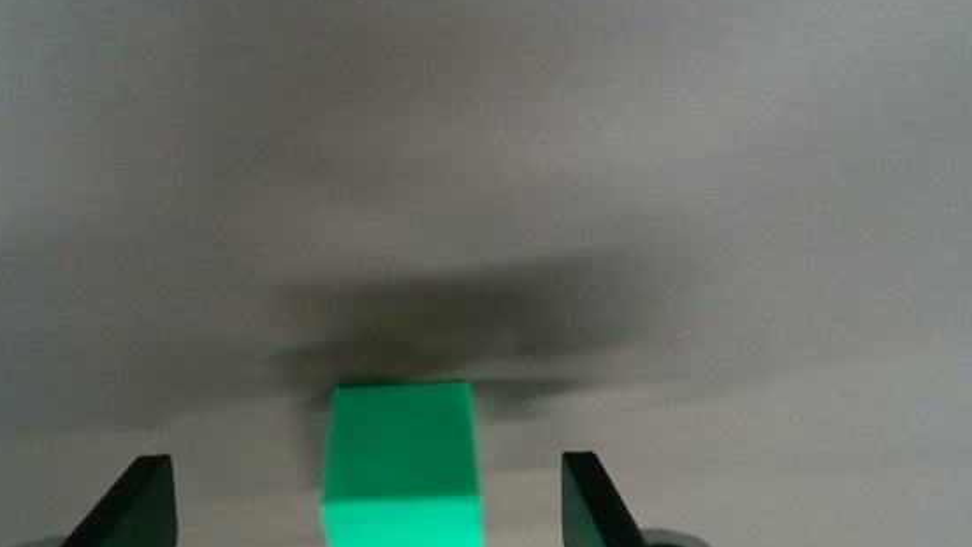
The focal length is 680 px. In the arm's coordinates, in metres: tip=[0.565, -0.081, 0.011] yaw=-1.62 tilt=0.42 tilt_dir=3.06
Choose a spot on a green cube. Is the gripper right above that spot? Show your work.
Green cube: at (403, 512)
Going straight down, the gripper lands at: (369, 465)
Gap right in the picture ~ 0.008 m
Gap up in the picture ~ 0.001 m
Picture right, in the arm's axes = (cos(yaw), sin(yaw)) = (cos(-1.62), sin(-1.62)) = (-0.049, -0.999)
Picture up, in the arm's axes = (-sin(yaw), cos(yaw)) = (0.999, -0.049)
Move = gap right * picture right + gap up * picture up = 0.008 * (-0.049, -0.999) + 0.001 * (0.999, -0.049) = (0.001, -0.008) m
New position = tip + move = (0.565, -0.081) + (0.001, -0.008) = (0.566, -0.089) m
Distance to move = sqrt(0.001**2 + (-0.008)**2) = 0.008 m
Lined up (within 0.02 m)? 0.008 < 0.02, so yes
